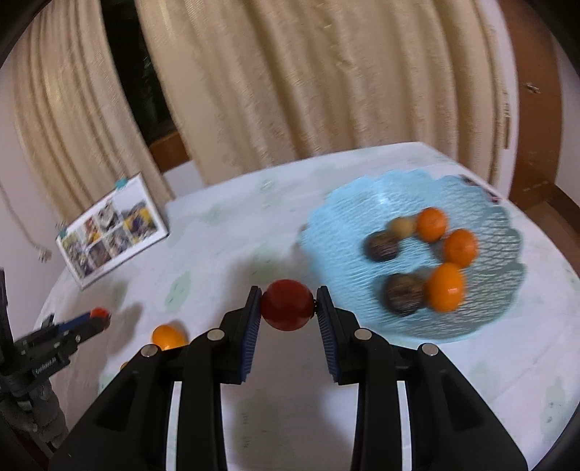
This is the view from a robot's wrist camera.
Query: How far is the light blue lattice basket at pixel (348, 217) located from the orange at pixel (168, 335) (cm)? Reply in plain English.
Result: approx 23.2 cm
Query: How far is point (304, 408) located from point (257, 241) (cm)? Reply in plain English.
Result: approx 22.2 cm
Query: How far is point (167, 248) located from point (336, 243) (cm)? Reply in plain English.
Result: approx 30.6 cm
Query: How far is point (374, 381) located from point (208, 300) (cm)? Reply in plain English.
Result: approx 23.1 cm
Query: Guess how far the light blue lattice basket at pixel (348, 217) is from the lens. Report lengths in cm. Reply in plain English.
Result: About 24.9 cm from the camera.
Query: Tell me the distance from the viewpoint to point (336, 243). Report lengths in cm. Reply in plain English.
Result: Looks like 22.7 cm.
